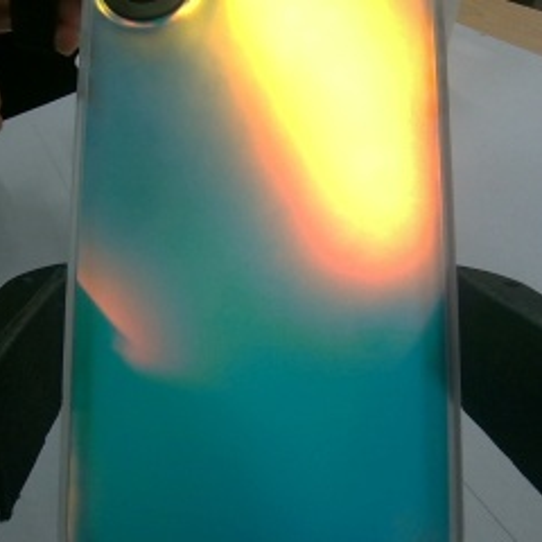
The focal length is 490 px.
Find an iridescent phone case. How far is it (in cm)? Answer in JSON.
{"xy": [260, 412], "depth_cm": 7.7}
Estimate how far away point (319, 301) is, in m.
0.08
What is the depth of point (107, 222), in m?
0.08
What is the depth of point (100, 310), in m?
0.08
